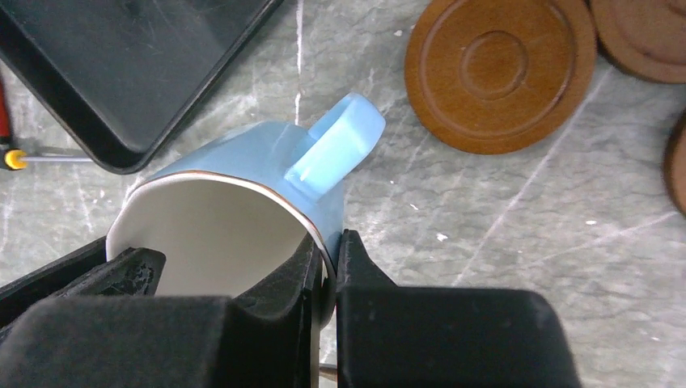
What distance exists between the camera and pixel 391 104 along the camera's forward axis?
244mm

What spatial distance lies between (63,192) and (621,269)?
47.8cm

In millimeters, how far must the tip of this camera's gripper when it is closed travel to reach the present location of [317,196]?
35

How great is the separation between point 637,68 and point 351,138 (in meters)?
0.191

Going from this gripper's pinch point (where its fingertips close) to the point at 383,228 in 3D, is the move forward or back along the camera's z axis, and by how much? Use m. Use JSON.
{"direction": "forward", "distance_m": 0.119}

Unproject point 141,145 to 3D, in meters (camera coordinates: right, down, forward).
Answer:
(-0.179, -0.040, 0.300)

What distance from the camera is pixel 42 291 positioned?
0.396 feet

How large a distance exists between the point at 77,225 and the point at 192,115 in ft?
0.601

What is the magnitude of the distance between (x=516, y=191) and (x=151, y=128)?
11.46 inches

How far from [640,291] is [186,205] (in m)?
0.287

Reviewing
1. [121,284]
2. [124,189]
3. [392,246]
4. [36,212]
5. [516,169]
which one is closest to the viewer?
[121,284]

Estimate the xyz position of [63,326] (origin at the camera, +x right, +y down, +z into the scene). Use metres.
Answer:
(-0.026, 0.012, 0.032)

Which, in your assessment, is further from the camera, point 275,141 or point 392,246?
point 392,246

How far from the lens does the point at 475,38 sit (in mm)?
214

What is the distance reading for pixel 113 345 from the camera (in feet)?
0.101

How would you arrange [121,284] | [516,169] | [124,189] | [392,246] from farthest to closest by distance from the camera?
[124,189], [392,246], [516,169], [121,284]

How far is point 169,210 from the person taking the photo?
0.139 m

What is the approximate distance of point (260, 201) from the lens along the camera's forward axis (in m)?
0.175

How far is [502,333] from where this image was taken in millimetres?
31

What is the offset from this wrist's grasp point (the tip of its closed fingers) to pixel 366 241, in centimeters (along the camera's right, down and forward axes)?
(1.9, 2.0, 12.5)

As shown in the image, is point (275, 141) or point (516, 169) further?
point (516, 169)

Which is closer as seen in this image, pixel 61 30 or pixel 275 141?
pixel 275 141

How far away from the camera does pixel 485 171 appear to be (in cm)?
24.0

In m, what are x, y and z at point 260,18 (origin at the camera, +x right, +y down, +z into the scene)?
(-0.060, -0.117, 0.234)

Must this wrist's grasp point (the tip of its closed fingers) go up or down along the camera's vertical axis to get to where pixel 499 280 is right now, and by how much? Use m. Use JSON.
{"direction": "down", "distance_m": 0.047}

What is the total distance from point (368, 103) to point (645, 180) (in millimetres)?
208

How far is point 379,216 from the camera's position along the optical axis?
26.7 cm
